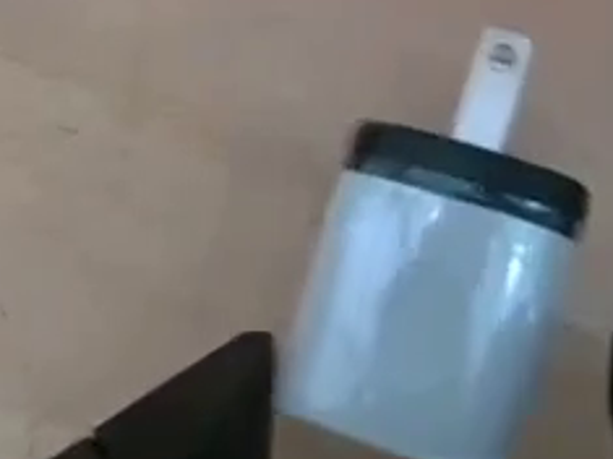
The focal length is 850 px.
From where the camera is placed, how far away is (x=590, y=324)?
0.391 ft

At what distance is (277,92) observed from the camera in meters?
0.127

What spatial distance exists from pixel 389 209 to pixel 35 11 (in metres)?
0.070

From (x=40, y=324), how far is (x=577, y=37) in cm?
9.0

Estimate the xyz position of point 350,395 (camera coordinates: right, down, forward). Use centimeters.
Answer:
(0.5, 1.8, 9.3)

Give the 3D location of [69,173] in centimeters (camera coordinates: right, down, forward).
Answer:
(-3.5, -0.8, 12.9)

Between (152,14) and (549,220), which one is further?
(152,14)

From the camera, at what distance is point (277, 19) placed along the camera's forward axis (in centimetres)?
12.9

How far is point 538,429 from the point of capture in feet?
0.387

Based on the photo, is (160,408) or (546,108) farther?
(546,108)

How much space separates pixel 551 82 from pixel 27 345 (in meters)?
0.086

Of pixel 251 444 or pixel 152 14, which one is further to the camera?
pixel 152 14

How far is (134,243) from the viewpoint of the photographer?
0.126 m

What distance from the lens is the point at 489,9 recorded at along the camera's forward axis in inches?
4.97

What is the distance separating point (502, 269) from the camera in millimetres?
95

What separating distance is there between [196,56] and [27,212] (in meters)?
0.034

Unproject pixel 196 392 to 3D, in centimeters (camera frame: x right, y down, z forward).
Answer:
(-1.1, 1.6, 8.6)

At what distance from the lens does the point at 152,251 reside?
12.6 cm

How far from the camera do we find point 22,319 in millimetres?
126
